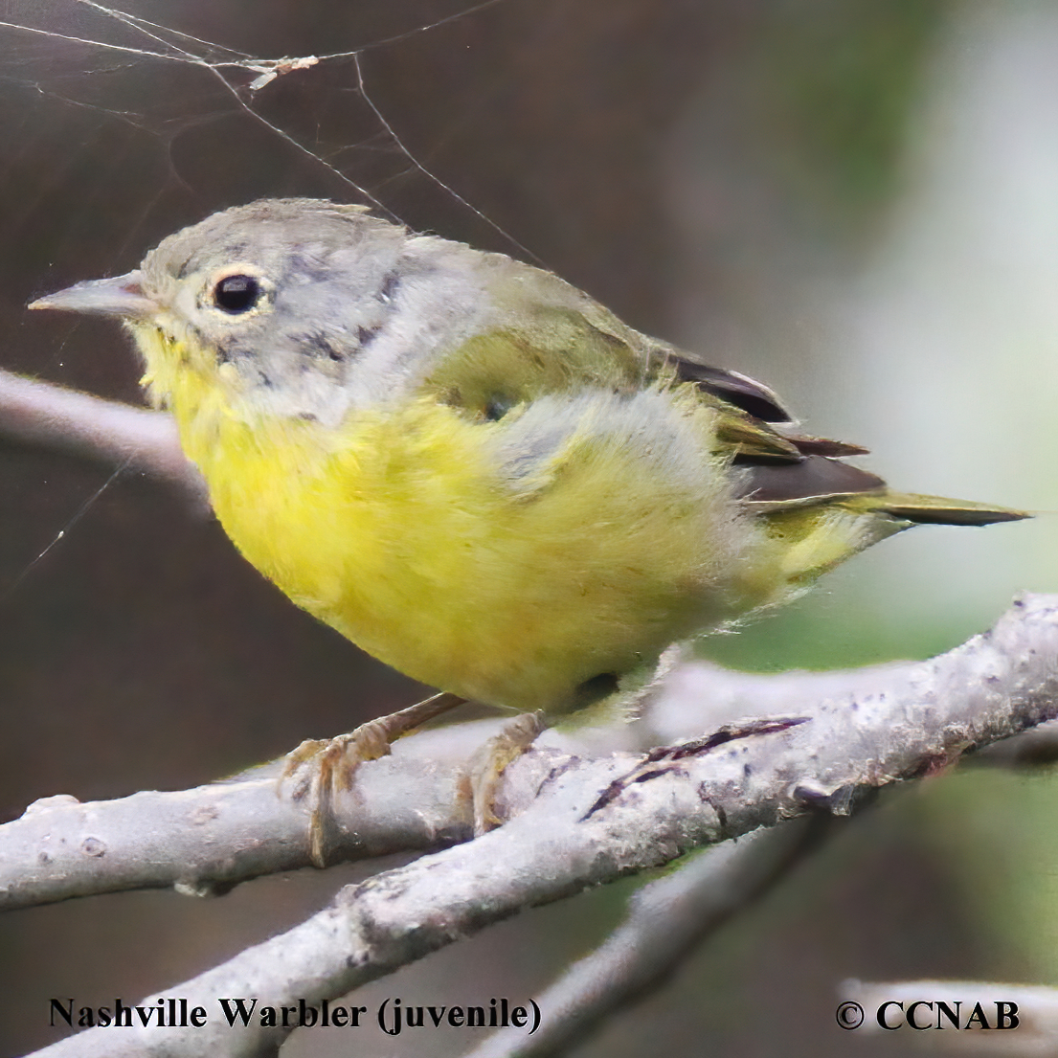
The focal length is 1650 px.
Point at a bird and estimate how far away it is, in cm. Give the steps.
Pixel: (482, 457)
Endpoints: (37, 302), (1022, 516)
Size in the image = √((1022 − 37)² + (516 − 302)²) = 1008 px
True size ≈ 10.5 cm
Depth = focal length × true size / size in the image = 1650 × 10.5 / 1008 = 17.2 cm
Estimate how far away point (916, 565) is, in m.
0.177
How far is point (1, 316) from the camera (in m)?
0.179
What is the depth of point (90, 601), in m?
0.179
